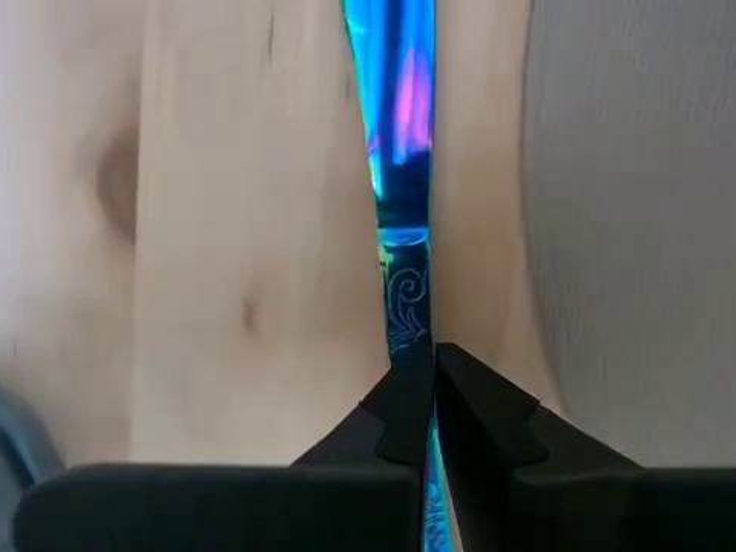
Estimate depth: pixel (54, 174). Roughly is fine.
0.11m.
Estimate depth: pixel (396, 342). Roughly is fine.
0.11m.
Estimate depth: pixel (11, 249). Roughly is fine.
0.12m.
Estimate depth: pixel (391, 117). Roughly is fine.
0.10m.
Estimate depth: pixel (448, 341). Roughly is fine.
0.11m.
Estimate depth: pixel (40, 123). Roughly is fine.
0.11m.
